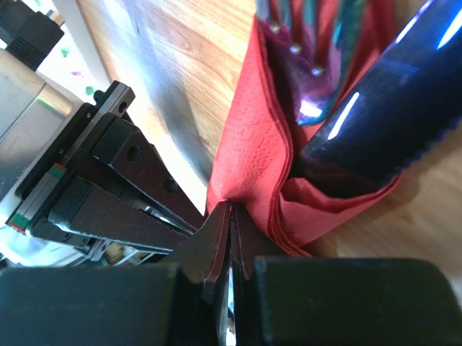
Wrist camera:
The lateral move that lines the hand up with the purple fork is 1.8 cm right.
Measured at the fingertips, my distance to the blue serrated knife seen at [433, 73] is 11.4 cm.
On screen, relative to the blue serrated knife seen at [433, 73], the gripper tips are lower.
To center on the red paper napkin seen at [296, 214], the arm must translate right.
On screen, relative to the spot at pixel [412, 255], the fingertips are higher.
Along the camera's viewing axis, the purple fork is 6.5 cm out.
